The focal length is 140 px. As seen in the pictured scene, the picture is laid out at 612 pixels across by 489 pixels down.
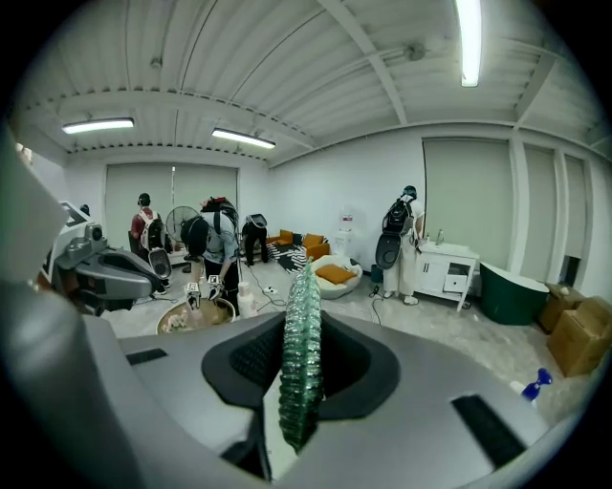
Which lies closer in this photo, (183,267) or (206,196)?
(183,267)

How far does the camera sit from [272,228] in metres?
4.692

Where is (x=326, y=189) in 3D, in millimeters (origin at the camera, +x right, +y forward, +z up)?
(439, 3105, 1175)

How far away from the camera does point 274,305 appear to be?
6.033 ft

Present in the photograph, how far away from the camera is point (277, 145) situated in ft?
10.545

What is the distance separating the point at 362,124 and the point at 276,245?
10.893 feet

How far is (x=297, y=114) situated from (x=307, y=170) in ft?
4.863

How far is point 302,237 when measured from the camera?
3733mm

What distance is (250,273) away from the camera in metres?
2.867

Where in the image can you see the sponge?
[301,354]

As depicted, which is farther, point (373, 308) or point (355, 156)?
point (355, 156)

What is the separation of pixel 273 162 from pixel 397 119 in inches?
138.05

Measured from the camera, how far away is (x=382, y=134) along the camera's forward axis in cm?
210.4

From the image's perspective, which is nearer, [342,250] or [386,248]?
[386,248]

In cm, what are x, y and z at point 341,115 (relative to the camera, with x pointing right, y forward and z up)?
(59.7, 195.8, 217.7)

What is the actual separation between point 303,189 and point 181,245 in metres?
3.390

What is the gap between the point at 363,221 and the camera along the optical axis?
263.8 centimetres

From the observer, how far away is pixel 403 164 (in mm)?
2020
